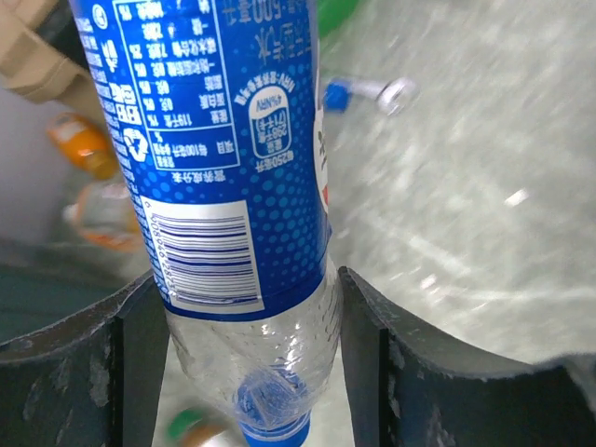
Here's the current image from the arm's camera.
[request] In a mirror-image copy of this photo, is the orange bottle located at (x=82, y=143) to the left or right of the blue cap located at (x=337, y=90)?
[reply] right
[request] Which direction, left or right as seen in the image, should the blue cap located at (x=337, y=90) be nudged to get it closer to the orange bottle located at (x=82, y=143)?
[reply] left
